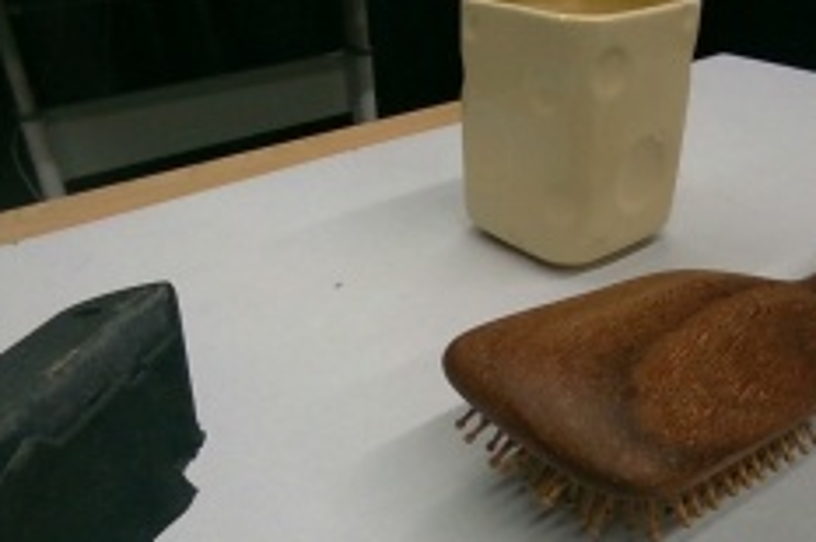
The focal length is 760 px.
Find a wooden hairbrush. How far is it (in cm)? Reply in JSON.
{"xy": [649, 389], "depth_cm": 20.1}
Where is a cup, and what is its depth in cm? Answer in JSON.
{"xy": [576, 43], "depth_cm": 28.7}
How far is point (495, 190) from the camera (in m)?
0.349
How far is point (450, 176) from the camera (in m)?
0.453
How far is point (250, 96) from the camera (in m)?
1.729
